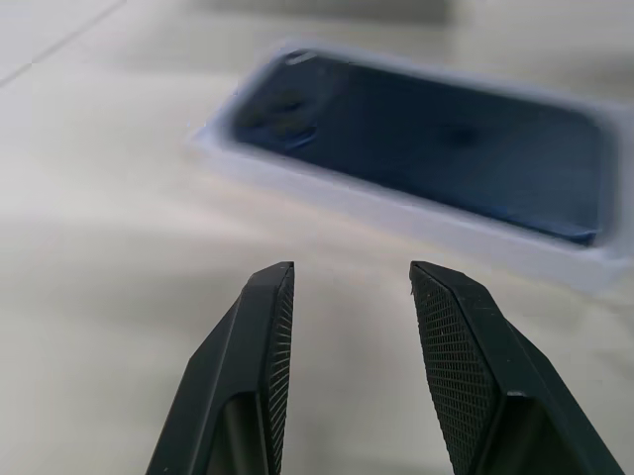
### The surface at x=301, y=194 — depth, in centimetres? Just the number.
16.3

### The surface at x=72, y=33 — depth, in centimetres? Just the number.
25.3

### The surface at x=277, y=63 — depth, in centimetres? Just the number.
19.9

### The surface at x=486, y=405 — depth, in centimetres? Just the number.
6.1

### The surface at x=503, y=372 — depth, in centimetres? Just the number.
6.1

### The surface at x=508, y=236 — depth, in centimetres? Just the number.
13.8

